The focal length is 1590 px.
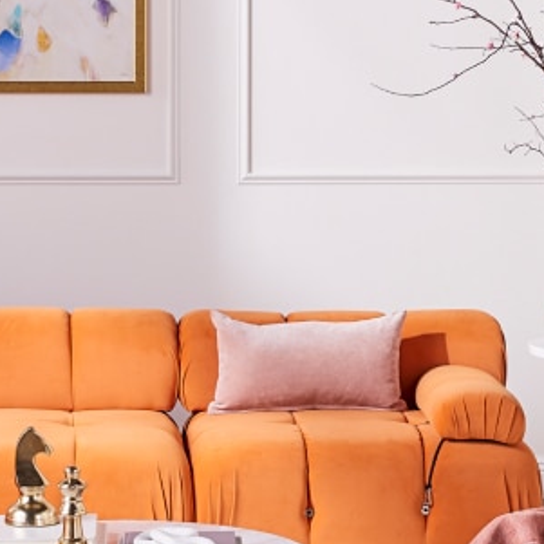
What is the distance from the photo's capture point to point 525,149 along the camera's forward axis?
18.3 ft

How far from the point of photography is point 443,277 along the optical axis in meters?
5.60

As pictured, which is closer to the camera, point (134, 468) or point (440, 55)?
point (134, 468)

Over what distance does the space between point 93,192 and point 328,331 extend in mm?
1141

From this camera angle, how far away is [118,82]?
5.47 metres

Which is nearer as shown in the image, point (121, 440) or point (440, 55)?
point (121, 440)

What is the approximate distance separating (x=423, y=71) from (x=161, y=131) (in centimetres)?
94

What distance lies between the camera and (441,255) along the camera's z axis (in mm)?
5588

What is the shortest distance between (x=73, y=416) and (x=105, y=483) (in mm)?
464

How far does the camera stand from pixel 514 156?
18.3 feet

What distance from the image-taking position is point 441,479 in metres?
4.35

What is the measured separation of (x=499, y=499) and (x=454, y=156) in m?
1.58

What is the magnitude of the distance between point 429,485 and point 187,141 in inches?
67.5

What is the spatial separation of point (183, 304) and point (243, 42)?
94 cm

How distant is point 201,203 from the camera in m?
5.53

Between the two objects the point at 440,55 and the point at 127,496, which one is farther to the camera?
the point at 440,55

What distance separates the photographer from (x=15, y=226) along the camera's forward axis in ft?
18.0

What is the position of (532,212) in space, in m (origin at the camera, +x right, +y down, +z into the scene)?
(0.91, -0.21, 5.59)

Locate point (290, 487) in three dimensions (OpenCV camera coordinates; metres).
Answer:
(0.05, 0.58, 4.33)

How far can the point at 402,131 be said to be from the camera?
218 inches

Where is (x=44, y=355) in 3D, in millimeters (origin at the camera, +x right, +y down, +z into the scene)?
(-701, 255, 4896)
